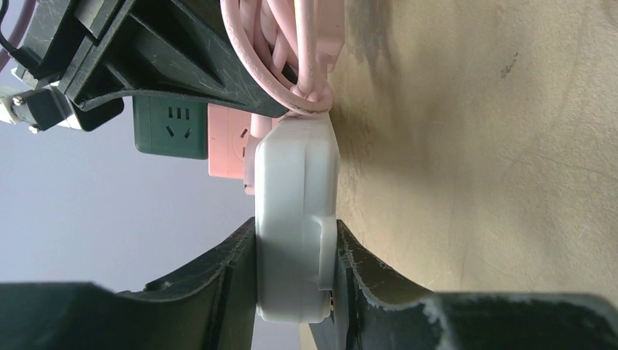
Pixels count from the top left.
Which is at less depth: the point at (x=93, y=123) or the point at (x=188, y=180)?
The point at (x=93, y=123)

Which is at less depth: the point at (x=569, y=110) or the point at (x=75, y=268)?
The point at (x=569, y=110)

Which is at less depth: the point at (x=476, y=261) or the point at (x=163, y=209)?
The point at (x=476, y=261)

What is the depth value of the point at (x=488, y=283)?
~16.8 cm

